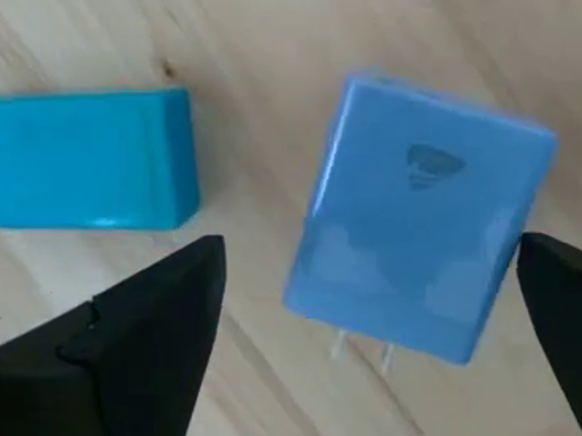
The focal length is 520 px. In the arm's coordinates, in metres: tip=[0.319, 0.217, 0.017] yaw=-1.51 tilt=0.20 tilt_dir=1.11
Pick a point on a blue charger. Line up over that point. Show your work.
Blue charger: at (421, 237)
Where the gripper would land: (379, 256)
Offset right in the picture ≈ 0.008 m
Offset up in the picture ≈ 0.007 m
Picture right, in the arm's axes = (cos(yaw), sin(yaw)) = (cos(-1.51), sin(-1.51)) = (0.061, -0.998)
Picture up, in the arm's axes = (-sin(yaw), cos(yaw)) = (0.998, 0.061)
Move = offset right × picture right + offset up × picture up = 0.008 × (0.061, -0.998) + 0.007 × (0.998, 0.061) = (0.007, -0.008) m
Goal = tip + move = (0.319, 0.217) + (0.007, -0.008) = (0.326, 0.209) m
Length of the move = √(0.007² + (-0.008)²) = 0.011 m
Already lined up (within 0.02 m)? 0.011 < 0.02, so yes
